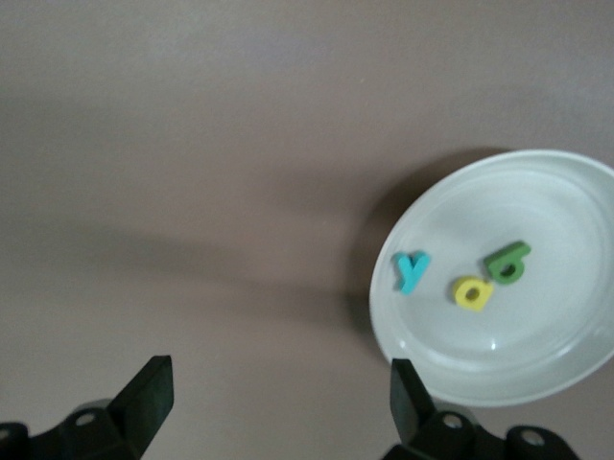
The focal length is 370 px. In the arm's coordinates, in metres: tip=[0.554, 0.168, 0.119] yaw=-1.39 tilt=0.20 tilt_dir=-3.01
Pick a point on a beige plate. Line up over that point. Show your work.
Beige plate: pixel (536, 355)
Spot straight below the gripper: (294, 261)
Error right in the image ~ 0.193 m
Error up in the image ~ -0.081 m
Image right, in the arm's axes = (cos(yaw), sin(yaw)) = (cos(-1.39), sin(-1.39)) = (0.180, -0.984)
Image up, in the arm's axes = (-sin(yaw), cos(yaw)) = (0.984, 0.180)
Move = error right * image right + error up * image up = 0.193 * (0.180, -0.984) + (-0.081) * (0.984, 0.180) = (-0.045, -0.204) m
Target = tip + move = (0.554, 0.168) + (-0.045, -0.204) = (0.509, -0.036) m
Distance to move = sqrt((-0.045)**2 + (-0.204)**2) = 0.209 m
Lined up before moving (within 0.02 m)? 0.209 >= 0.02, so no
